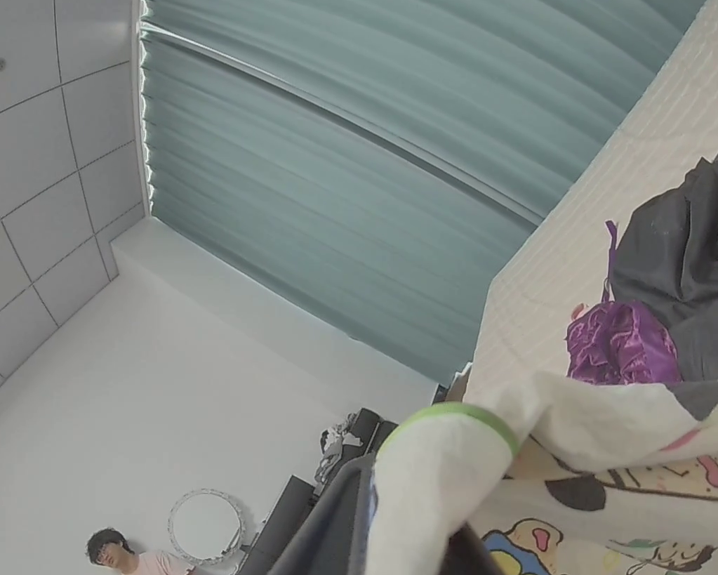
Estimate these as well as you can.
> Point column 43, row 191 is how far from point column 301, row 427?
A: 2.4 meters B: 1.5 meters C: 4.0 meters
A
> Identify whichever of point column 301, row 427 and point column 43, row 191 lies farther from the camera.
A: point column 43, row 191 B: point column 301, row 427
B
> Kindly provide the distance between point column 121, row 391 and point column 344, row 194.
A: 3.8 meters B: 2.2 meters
B
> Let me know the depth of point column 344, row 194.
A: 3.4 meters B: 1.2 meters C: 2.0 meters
C
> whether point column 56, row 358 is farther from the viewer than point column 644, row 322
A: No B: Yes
B
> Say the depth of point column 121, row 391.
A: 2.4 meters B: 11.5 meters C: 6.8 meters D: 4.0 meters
A
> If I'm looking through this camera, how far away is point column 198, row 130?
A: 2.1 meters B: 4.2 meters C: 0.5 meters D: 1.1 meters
A
